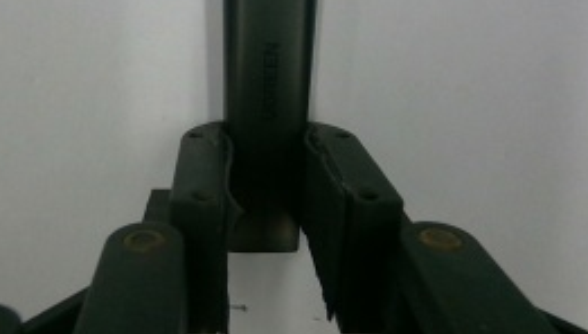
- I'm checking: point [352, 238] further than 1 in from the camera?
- Yes
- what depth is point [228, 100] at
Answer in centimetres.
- I'd say 8.5 cm.
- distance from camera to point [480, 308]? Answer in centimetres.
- Its depth is about 6.0 cm.
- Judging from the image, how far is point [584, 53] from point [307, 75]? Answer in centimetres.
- It's about 6.7 cm.
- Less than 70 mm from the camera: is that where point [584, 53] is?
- No
